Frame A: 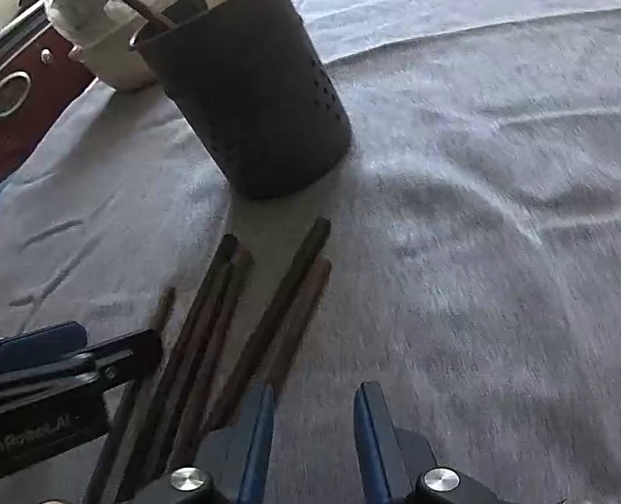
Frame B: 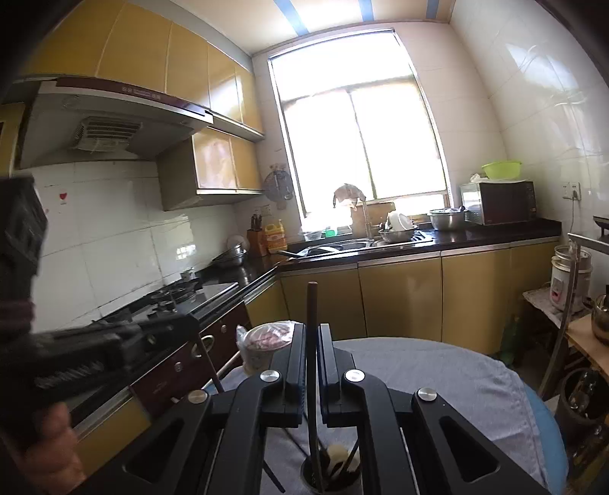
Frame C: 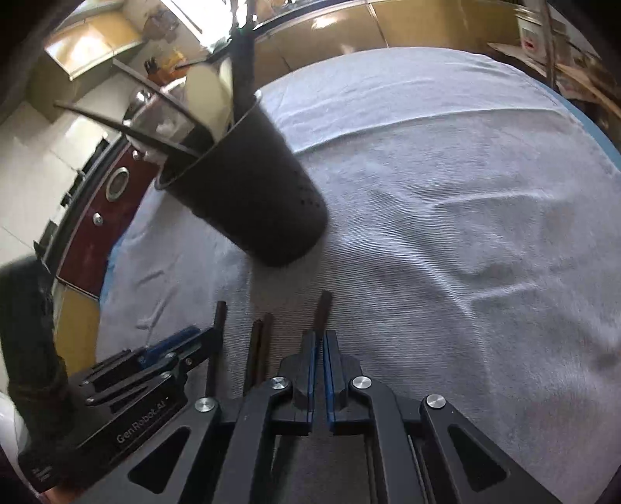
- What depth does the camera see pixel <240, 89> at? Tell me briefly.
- 91 millimetres from the camera.
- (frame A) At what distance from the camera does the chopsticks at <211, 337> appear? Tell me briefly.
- 189 millimetres, roughly.
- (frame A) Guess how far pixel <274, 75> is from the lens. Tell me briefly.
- Roughly 186 millimetres.
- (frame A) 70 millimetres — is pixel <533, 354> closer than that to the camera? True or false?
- False
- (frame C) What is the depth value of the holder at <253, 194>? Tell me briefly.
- About 118 millimetres from the camera.
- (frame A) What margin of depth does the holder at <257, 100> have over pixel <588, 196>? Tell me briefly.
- Close to 37 millimetres.
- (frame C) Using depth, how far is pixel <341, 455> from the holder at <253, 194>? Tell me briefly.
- About 153 millimetres.
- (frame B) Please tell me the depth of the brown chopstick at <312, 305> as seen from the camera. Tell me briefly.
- It's about 114 millimetres away.
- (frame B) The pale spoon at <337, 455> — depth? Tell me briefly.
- The pale spoon at <337, 455> sits about 238 millimetres away.
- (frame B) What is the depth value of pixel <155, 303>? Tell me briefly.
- It's 848 millimetres away.
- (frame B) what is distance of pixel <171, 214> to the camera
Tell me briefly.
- Pixel <171, 214> sits about 1235 millimetres away.
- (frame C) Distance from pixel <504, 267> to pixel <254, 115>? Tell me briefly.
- Around 159 millimetres.
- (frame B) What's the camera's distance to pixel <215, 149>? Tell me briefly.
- About 1199 millimetres.
